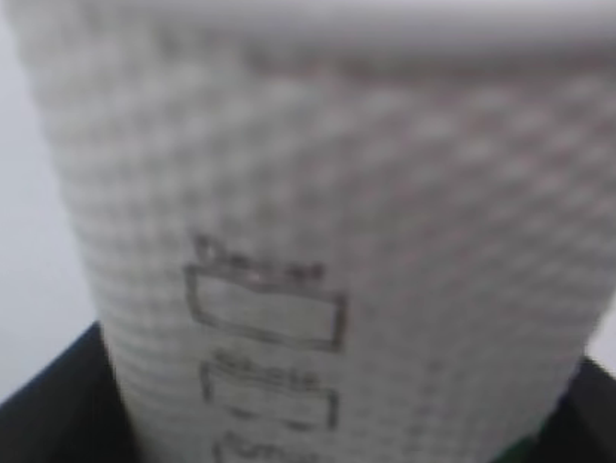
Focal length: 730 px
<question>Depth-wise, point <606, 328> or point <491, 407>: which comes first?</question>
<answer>point <491, 407></answer>
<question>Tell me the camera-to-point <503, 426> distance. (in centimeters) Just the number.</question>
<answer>8.2</answer>
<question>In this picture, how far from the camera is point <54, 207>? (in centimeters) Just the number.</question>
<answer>42.9</answer>
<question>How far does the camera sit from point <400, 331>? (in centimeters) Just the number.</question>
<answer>6.5</answer>
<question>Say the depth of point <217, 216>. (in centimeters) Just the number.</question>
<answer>6.0</answer>
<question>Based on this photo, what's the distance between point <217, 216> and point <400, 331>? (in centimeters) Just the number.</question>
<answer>1.9</answer>
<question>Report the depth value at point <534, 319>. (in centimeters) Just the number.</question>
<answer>6.9</answer>
